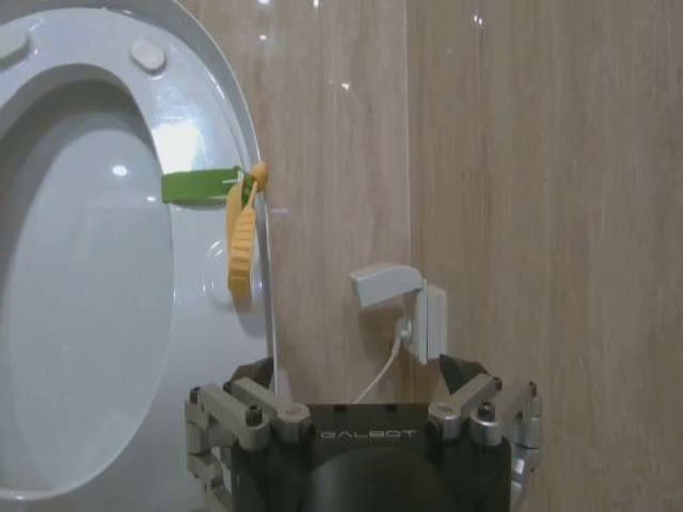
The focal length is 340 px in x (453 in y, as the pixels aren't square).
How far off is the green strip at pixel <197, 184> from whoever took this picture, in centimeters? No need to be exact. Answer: 32 cm
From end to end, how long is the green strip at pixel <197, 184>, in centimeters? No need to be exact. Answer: 7 cm
